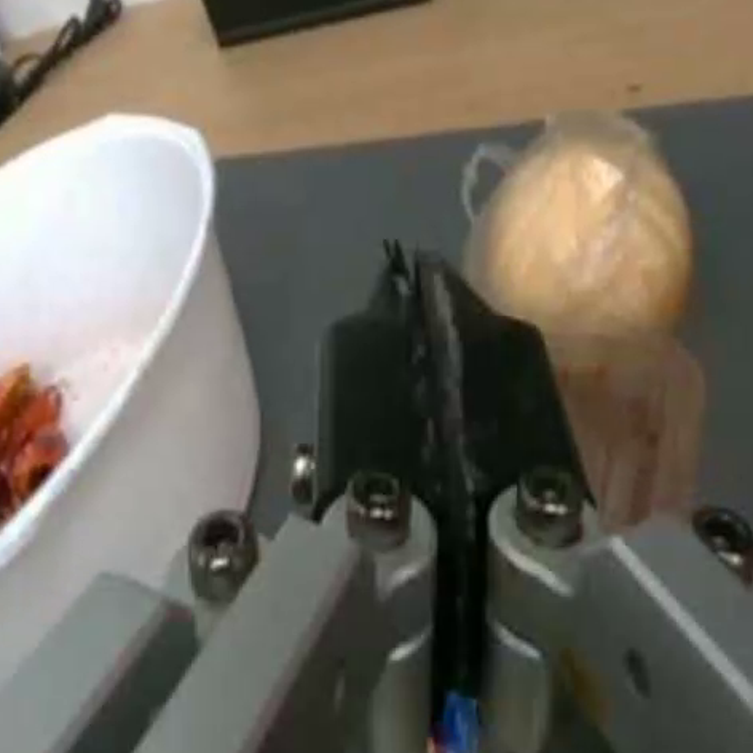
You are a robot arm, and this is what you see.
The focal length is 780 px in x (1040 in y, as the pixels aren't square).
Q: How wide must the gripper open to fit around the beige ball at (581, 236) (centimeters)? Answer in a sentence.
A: A gripper closing on the beige ball at (581, 236) needs an opening of about 7.9 cm.
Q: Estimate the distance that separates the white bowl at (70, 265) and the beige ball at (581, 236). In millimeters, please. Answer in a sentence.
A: The Euclidean distance from the white bowl at (70, 265) to the beige ball at (581, 236) measures 264 mm.
